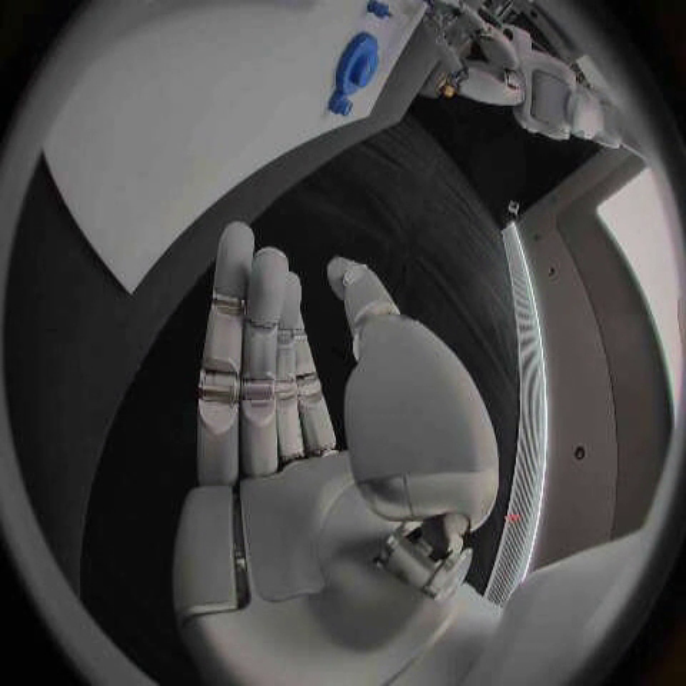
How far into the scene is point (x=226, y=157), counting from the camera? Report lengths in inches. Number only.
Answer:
3.9
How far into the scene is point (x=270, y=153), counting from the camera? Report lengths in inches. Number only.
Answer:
5.4
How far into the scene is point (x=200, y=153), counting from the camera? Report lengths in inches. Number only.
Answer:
3.1
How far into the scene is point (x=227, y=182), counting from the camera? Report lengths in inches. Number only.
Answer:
4.6
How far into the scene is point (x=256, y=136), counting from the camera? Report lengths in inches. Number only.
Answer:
4.3
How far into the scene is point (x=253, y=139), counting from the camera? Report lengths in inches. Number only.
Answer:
4.3
